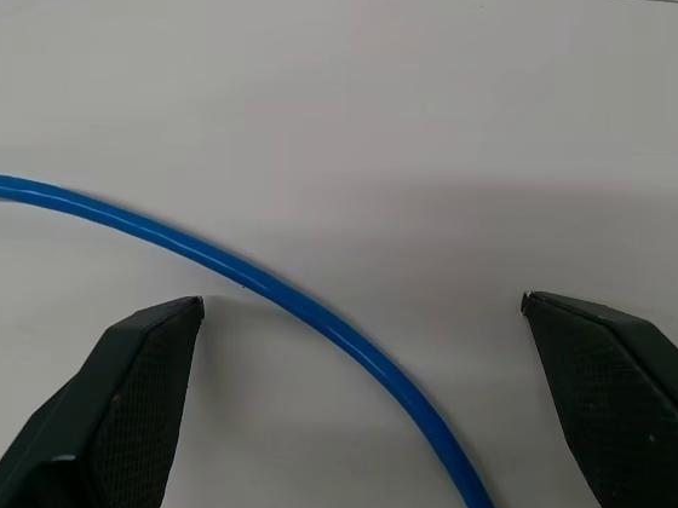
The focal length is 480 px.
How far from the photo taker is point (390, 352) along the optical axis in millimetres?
107

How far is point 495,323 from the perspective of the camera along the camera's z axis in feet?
0.36

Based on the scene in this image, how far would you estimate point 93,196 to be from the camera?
11.4 centimetres

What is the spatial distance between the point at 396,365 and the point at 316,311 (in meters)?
0.02

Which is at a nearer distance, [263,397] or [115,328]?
[115,328]

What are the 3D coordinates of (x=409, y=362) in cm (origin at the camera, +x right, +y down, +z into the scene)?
(1.6, 2.4, 10.6)

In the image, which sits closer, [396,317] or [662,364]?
[662,364]

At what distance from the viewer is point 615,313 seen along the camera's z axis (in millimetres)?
81

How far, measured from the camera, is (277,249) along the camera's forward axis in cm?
11.1

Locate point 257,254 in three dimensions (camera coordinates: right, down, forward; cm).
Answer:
(-1.9, 0.0, 11.1)

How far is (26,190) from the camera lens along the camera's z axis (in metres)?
0.11

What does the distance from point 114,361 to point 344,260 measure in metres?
0.06

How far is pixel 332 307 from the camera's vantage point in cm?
10.8

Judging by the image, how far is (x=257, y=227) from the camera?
11.3 centimetres

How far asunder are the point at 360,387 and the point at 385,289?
2.3 cm

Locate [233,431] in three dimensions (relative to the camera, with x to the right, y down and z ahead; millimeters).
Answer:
(-23, 39, 102)

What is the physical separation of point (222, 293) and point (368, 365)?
0.04 meters

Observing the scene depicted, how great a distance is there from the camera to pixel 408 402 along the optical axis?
0.10m

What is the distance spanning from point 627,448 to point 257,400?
69 millimetres

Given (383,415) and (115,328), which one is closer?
(115,328)

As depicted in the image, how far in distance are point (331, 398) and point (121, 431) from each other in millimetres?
52
